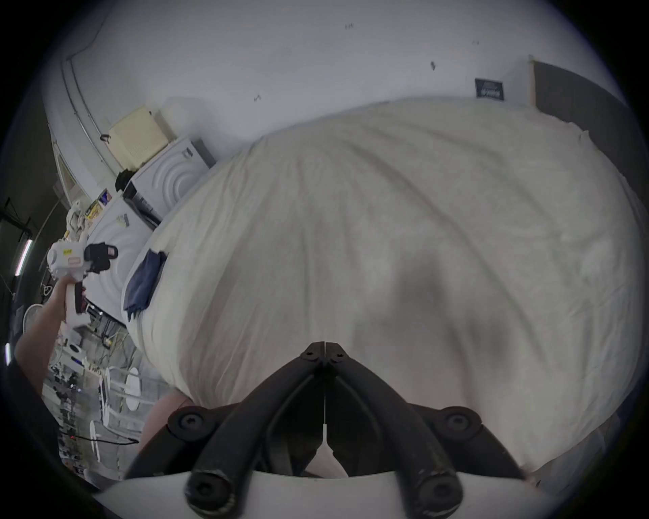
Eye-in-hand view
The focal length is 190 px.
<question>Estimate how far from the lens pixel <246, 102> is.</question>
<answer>about 33.7 inches</answer>
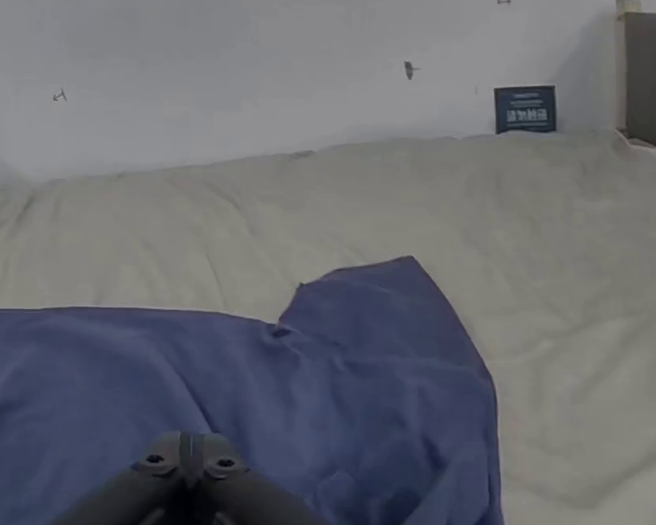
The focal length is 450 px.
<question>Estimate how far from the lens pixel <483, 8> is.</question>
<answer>about 39.1 inches</answer>
